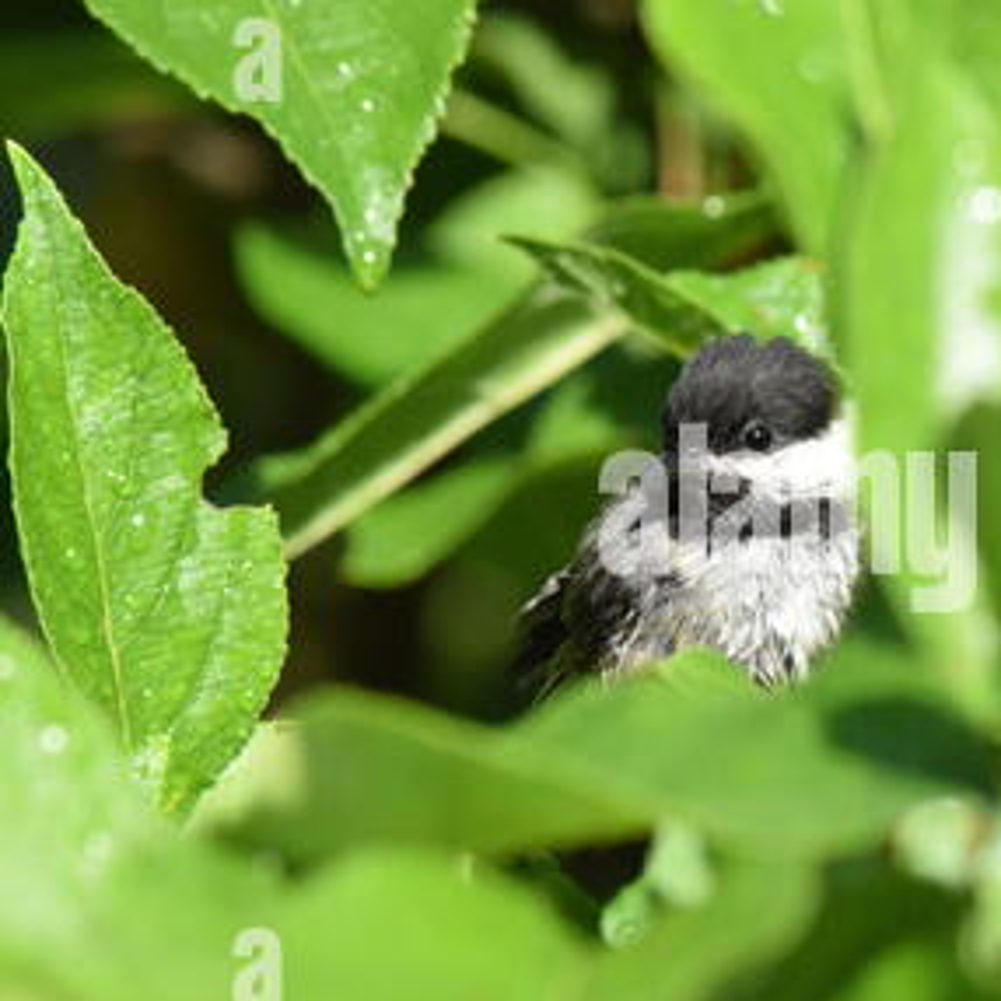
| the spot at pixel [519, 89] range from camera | 0.45 metres |
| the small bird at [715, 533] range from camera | 0.47 metres |
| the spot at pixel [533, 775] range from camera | 0.24 metres |
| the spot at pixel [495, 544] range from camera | 0.39 metres |
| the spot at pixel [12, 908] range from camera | 0.25 metres |
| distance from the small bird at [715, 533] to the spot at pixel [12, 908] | 0.22 metres |
